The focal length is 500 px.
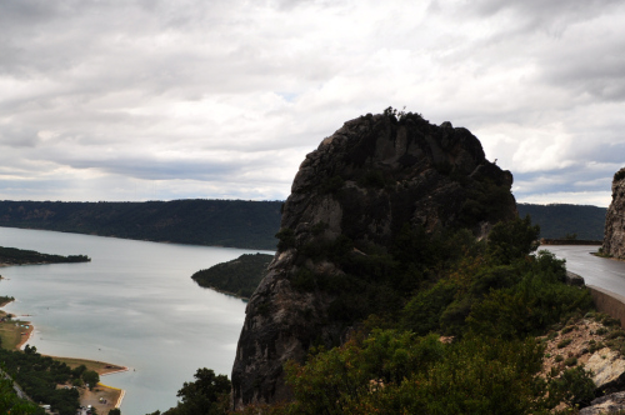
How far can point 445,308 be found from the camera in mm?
26323

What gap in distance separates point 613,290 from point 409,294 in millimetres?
28376

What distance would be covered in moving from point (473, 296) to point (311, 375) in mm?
11509

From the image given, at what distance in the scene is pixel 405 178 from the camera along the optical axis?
173 ft

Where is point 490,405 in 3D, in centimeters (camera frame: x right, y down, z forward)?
(264, 295, 773)

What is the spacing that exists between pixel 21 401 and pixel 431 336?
30.6 feet

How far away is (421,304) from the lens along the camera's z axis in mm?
30129

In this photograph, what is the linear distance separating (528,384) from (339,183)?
40327 millimetres

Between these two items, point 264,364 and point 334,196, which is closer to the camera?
point 264,364

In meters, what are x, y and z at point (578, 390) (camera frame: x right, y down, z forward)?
(5.16, 3.56, 10.20)

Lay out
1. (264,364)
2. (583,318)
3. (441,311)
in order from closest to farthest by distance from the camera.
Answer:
(583,318)
(441,311)
(264,364)

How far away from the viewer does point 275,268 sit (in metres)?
45.2

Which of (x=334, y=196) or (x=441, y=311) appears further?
(x=334, y=196)

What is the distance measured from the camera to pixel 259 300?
140 feet

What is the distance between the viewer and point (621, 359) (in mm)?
11001

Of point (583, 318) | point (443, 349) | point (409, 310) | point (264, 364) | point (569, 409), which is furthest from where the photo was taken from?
point (264, 364)

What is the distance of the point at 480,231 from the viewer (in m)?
49.9

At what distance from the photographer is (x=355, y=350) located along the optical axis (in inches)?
530

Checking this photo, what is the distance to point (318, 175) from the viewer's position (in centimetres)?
5001

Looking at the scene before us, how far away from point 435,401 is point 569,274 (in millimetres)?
13838

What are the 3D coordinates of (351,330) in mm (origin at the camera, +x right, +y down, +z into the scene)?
(3135, 9969, 41020)

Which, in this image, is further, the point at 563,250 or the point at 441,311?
the point at 563,250

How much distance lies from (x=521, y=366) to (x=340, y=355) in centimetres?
452
